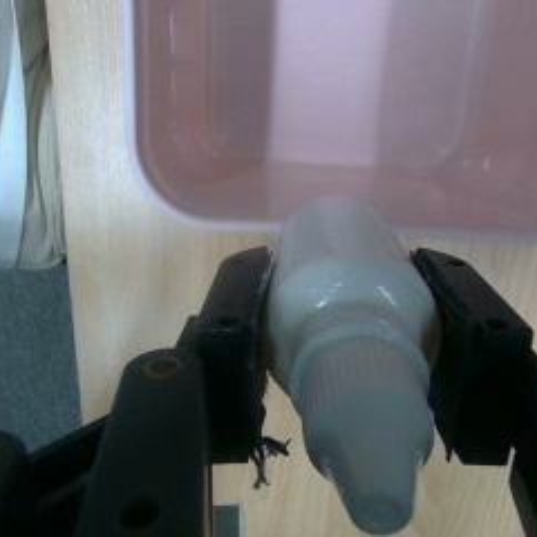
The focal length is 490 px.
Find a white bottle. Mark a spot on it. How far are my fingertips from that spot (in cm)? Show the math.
Where the fingertips would meet: pixel (330, 296), depth ≈ 11.2 cm
White bottle: pixel (350, 305), depth ≈ 8.0 cm
Forward = object depth - fingertip depth = 8.0 - 11.2 = -3.2 cm
Right of the fingertips ≈ 0.1 cm
Down from the fingertips ≈ 0.0 cm
Total distance = sqrt(forward^2 + right^2 + down^2) = sqrt((-3.2)^2 + 0.1^2 + 0.0^2) = 3.2 cm
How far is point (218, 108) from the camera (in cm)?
25.7
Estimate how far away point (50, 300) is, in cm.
92.5
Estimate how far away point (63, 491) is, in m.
0.063
